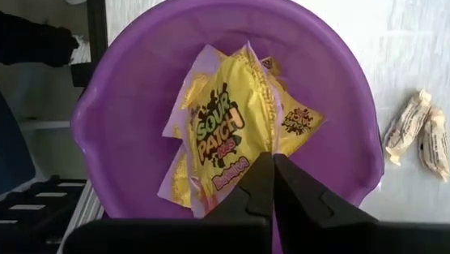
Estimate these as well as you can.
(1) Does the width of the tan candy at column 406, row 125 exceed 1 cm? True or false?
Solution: true
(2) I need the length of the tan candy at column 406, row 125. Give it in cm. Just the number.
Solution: 7.4
